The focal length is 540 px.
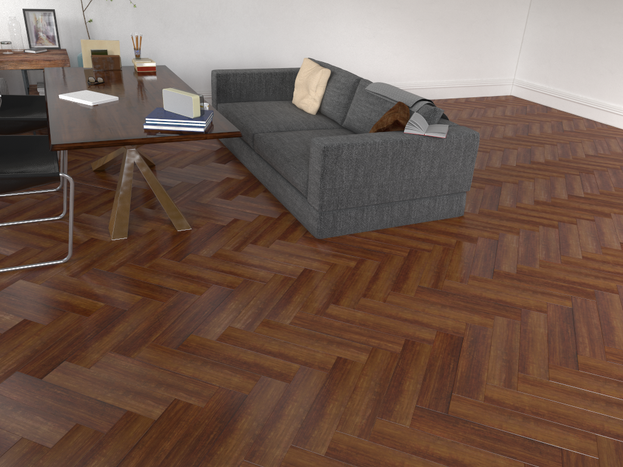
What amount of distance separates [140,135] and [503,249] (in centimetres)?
241

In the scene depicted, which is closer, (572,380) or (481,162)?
(572,380)

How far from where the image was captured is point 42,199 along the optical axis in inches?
156

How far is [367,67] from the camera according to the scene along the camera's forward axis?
7128 mm

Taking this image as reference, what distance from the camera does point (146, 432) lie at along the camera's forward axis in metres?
2.08

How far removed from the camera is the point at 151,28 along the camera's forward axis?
585 cm

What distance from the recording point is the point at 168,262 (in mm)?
3238

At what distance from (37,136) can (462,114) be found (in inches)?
207

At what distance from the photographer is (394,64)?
287 inches

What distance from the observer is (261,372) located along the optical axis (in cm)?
241

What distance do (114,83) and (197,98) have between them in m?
1.41

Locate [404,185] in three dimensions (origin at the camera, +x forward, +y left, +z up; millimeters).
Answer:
(3719, -644, 411)

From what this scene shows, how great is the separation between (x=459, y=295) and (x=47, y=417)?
215cm

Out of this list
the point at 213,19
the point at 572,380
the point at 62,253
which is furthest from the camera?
the point at 213,19

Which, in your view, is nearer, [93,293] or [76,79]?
[93,293]

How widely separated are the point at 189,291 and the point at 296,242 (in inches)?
34.2

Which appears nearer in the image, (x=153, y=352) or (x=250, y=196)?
(x=153, y=352)

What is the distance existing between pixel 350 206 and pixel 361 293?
0.78 metres

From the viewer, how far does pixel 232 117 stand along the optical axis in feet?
16.4

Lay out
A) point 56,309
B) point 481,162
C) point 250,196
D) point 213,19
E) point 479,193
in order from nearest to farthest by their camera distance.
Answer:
point 56,309
point 250,196
point 479,193
point 481,162
point 213,19

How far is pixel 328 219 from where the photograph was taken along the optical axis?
11.7 feet

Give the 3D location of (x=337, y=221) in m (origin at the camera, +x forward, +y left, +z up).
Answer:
(3.61, -0.17, 0.16)

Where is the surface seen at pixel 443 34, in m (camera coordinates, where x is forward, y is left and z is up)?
(7.39, -1.81, 2.88)
